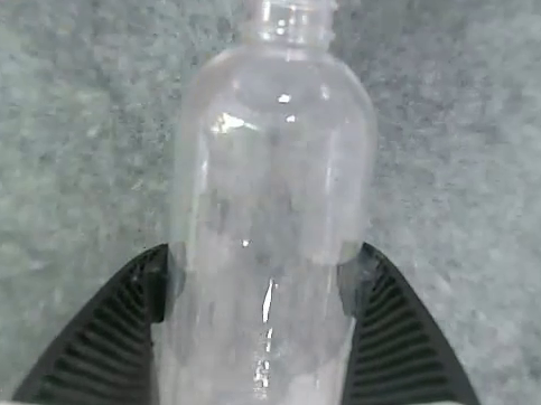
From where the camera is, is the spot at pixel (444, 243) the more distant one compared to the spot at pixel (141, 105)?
Yes

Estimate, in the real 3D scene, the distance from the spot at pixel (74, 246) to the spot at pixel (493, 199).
About 7.8 in, straight-line.

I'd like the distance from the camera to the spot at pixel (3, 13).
Close to 7.9 in.

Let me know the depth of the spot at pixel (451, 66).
9.3 in or so.

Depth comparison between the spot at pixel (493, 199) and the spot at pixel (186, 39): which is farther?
The spot at pixel (493, 199).

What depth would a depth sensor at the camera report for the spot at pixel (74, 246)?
Close to 8.7 in.

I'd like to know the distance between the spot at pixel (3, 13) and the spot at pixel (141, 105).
Close to 2.5 in.

